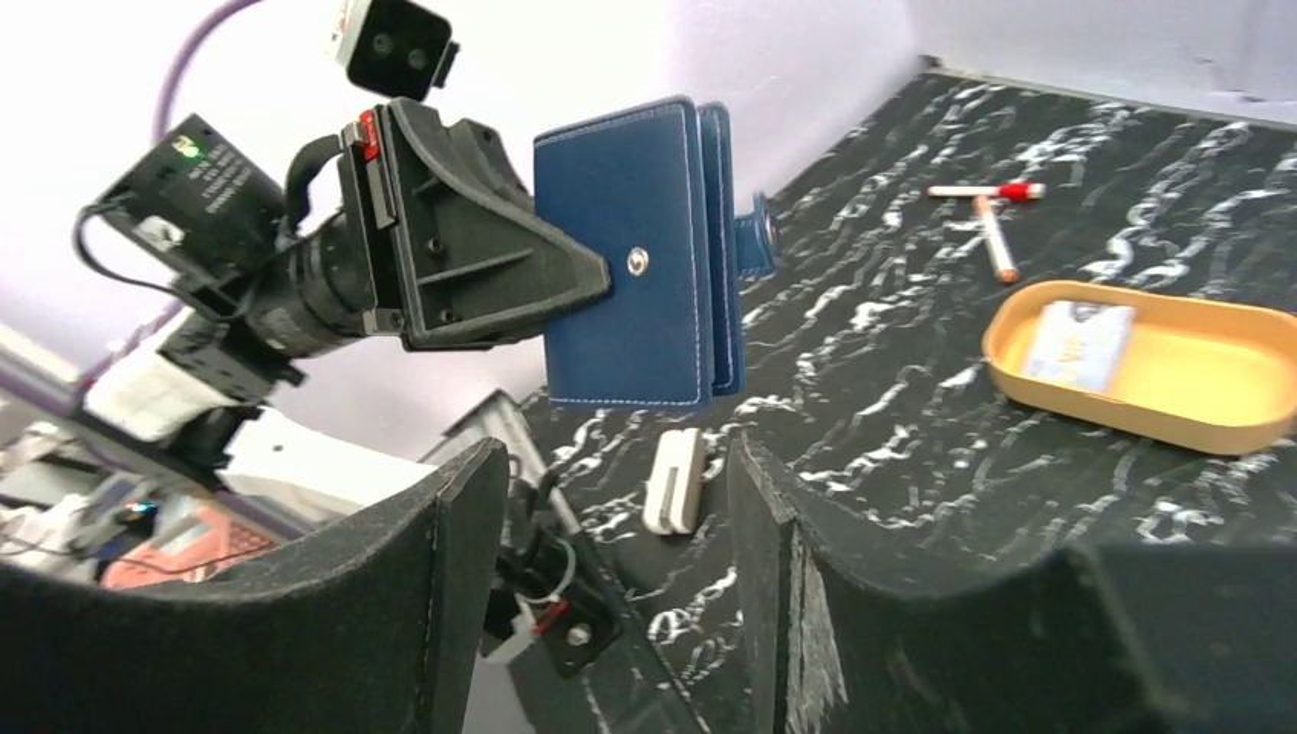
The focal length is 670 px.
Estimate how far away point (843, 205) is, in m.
0.785
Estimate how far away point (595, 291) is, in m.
0.234
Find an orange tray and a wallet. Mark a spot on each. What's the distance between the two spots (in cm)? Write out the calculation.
Orange tray: at (1199, 393), depth ≈ 46.2 cm
Wallet: at (632, 167), depth ≈ 22.8 cm
Difference across the image ≈ 40.3 cm
Depth difference = 46.2 − 22.8 = 23.4 cm
Total distance = √(difference across the image² + depth difference²) = √(40.3² + 23.4²) = 46.6 cm
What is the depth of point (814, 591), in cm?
8.1
